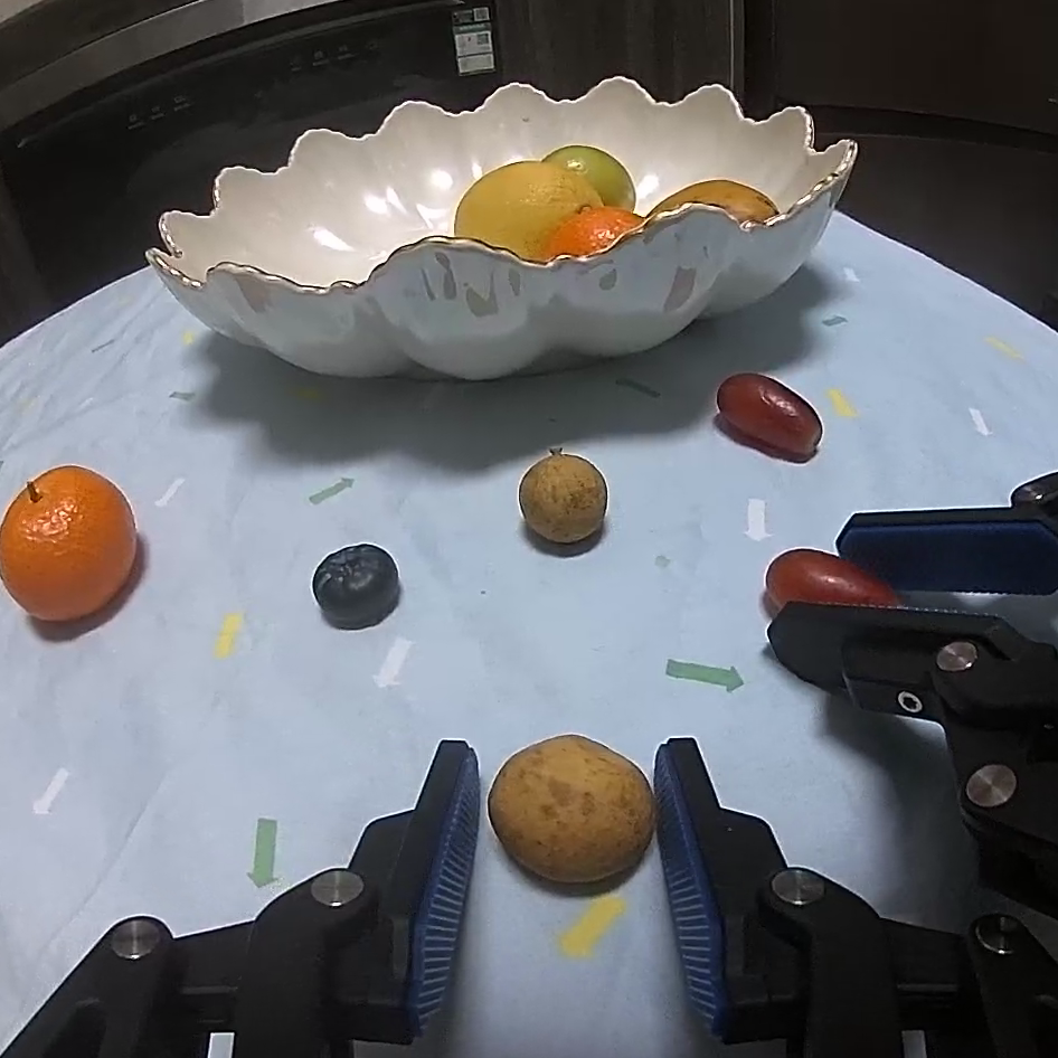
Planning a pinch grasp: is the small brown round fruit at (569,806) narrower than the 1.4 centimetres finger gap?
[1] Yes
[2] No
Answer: 2
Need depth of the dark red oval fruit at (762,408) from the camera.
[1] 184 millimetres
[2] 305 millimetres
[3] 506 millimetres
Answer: 1
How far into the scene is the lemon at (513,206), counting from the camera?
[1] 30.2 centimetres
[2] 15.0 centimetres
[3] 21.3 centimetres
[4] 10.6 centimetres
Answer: 3
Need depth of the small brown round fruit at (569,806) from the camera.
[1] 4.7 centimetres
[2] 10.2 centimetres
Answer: 2
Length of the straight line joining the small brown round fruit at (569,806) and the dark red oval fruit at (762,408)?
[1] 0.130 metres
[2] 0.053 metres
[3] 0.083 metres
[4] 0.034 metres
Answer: 1
